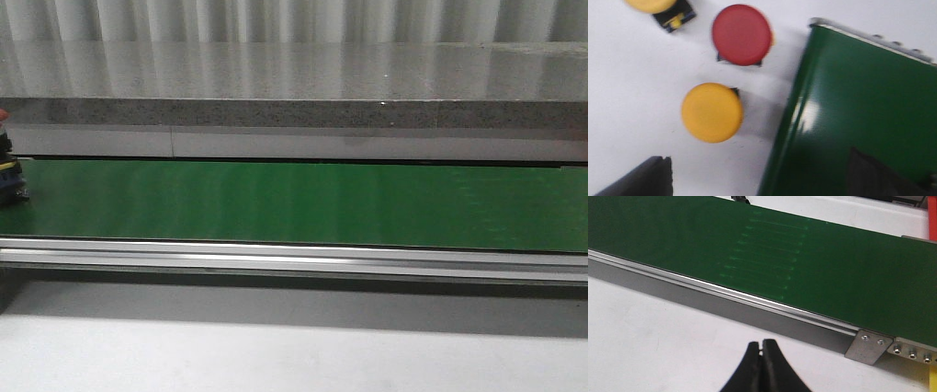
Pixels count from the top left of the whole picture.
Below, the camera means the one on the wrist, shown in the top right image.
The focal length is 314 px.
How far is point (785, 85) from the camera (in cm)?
27.2
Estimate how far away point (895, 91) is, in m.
0.208
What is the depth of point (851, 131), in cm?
20.7
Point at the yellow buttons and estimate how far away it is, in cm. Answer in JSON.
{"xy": [712, 113], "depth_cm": 19.4}
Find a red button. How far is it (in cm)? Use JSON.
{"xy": [741, 34], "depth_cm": 19.4}
